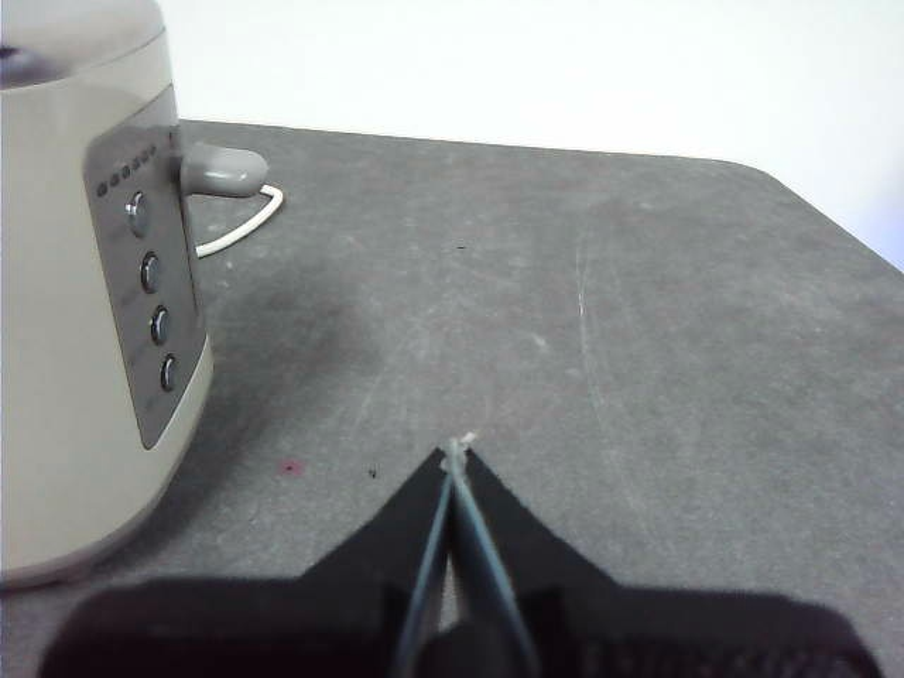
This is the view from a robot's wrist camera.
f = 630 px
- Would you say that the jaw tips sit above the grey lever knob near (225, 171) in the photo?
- No.
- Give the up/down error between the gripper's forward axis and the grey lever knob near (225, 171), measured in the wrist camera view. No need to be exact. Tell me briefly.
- Should be 43 mm up.
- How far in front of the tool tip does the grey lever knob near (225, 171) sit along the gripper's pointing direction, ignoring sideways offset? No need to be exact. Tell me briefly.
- I'd say 133 mm.
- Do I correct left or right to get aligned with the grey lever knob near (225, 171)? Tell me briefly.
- Easy: left.
